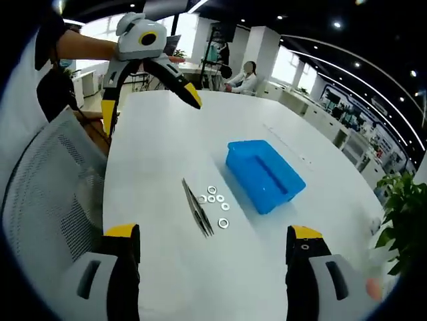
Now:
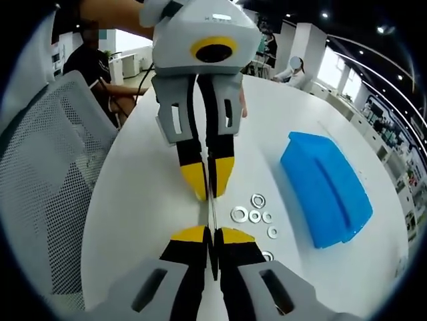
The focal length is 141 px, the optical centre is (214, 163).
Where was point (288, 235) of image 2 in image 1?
[236, 207]
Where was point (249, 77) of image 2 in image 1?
[201, 91]
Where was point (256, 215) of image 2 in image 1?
[212, 198]
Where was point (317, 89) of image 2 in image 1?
[271, 88]
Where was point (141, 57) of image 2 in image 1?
[100, 74]
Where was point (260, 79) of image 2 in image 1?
[211, 92]
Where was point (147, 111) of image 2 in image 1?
[123, 138]
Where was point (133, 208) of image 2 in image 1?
[136, 207]
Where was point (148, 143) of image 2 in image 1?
[133, 163]
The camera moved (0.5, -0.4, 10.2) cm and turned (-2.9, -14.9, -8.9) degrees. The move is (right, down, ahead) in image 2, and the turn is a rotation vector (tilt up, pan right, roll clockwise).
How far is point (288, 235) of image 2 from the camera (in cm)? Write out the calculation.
Same point in image 1: (236, 207)
Lens distortion: too large to triangulate
Depth by eye ≈ 13.3 cm
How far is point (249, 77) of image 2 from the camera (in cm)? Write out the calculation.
Same point in image 1: (201, 91)
Lens distortion: too large to triangulate
Depth by eye ≈ 60.9 cm
